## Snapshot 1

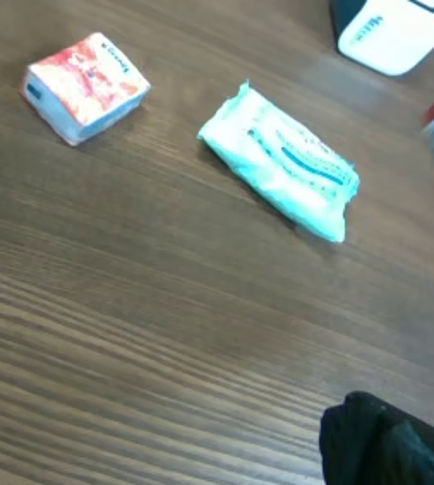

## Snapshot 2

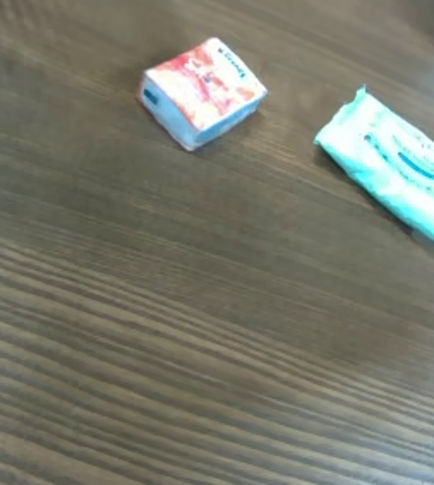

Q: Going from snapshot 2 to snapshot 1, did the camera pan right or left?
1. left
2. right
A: 2
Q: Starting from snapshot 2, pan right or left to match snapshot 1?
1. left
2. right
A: 2
